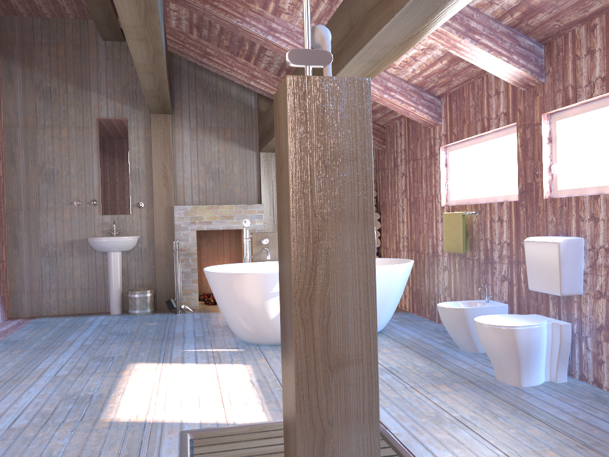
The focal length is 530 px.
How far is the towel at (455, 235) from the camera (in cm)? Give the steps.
Endpoints: (454, 212), (455, 252)
Actual size ≈ 36.3 cm
Size in the image = √((455 - 454)² + (252 - 212)²) = 40 px
Distance = focal length · actual size / size in the image = 530 · 36.3 / 40 = 481.0 cm
